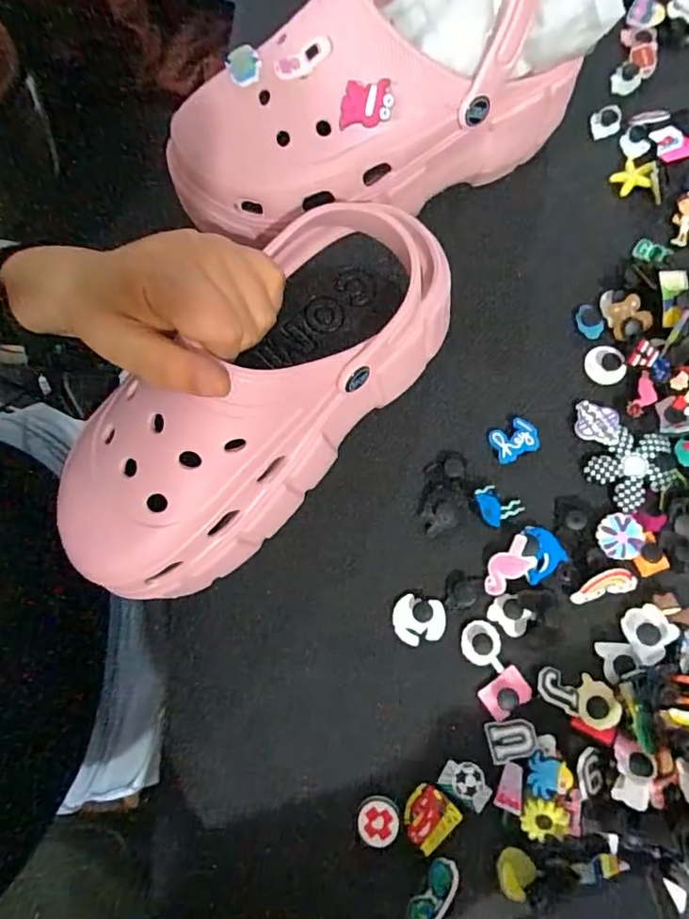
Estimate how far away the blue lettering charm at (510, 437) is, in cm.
33.3
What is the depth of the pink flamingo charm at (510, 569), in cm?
31.7
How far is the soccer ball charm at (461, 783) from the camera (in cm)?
28.9
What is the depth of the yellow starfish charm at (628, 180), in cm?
36.8
